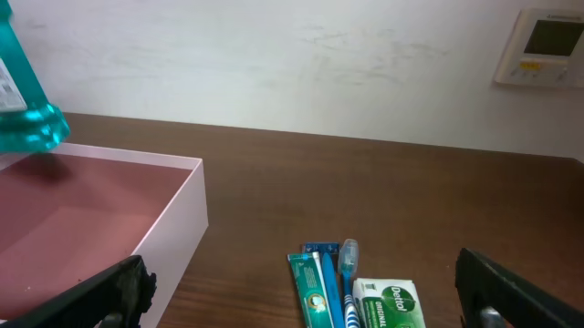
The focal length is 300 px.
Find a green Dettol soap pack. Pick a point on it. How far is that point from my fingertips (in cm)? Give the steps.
Where the fingertips would meet: pixel (288, 271), depth ≈ 9.5 cm
Green Dettol soap pack: pixel (386, 296), depth ≈ 25.1 cm
Forward = object depth - fingertip depth = 25.1 - 9.5 = 15.6 cm
Right of the fingertips ≈ 8.3 cm
Down from the fingertips ≈ 7.9 cm
Straight-line distance = √(forward² + right² + down²) = √(15.6² + 8.3² + 7.9²) = 19.4 cm
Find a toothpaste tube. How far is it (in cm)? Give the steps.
Position in the image: (305, 262)
Edge pixels: (299, 293), (324, 288)
Size in pixels = √((324 - 299)² + (293 - 288)²) = 25 px
Physical size ≈ 2.3 cm
Distance = focal length × physical size / size in pixels = 300 × 2.3 / 25 = 27.6 cm
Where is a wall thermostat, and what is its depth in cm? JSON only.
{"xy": [542, 60], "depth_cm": 53.5}
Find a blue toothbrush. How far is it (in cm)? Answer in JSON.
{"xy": [349, 251], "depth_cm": 30.6}
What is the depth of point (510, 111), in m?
0.590
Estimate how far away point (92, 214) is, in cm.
36.0
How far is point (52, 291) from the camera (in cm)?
26.6
